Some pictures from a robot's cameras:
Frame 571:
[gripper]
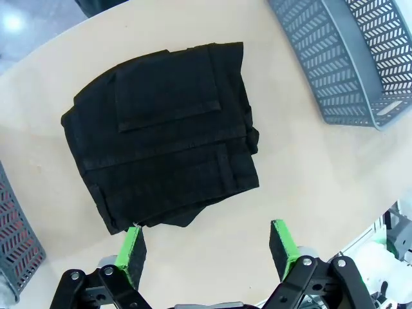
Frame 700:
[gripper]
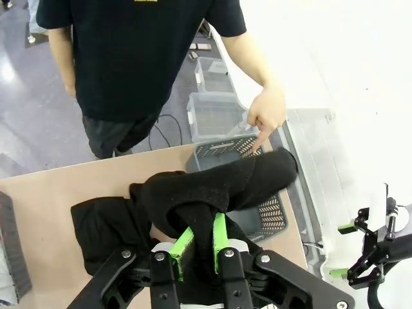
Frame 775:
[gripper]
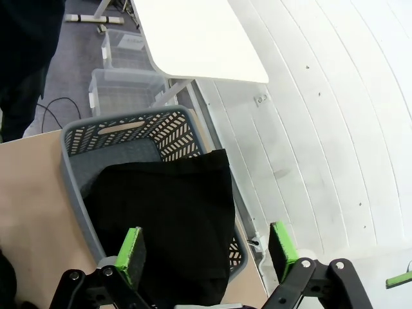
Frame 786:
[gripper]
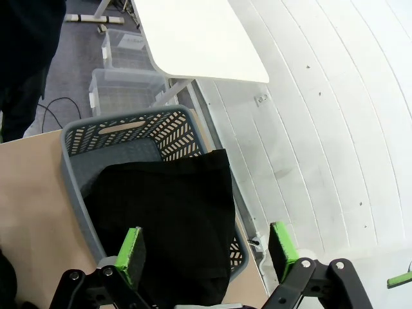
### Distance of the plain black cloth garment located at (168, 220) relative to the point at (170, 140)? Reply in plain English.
Roughly 196 millimetres.

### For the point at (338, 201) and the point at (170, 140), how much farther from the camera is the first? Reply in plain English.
That's about 859 millimetres.

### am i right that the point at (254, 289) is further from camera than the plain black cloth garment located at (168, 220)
Yes

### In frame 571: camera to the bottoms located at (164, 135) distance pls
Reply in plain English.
264 millimetres or so.

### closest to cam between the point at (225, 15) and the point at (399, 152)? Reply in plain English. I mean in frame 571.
The point at (225, 15) is the nearer one.

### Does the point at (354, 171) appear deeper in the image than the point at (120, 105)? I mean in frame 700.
Yes

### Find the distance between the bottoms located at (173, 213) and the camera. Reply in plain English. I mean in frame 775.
I'd say 298 millimetres.

